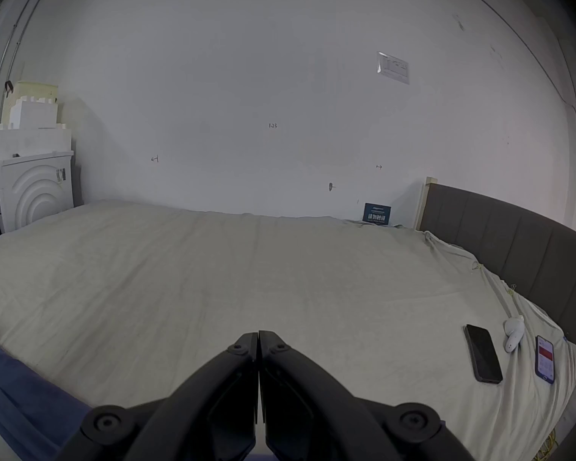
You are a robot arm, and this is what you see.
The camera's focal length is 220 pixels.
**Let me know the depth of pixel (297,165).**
~1.10 m

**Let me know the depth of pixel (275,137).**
~1.05 m

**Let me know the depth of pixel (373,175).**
~1.15 m

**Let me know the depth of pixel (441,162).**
~1.15 m

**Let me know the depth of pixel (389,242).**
~0.84 m

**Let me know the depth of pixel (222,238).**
~0.67 m

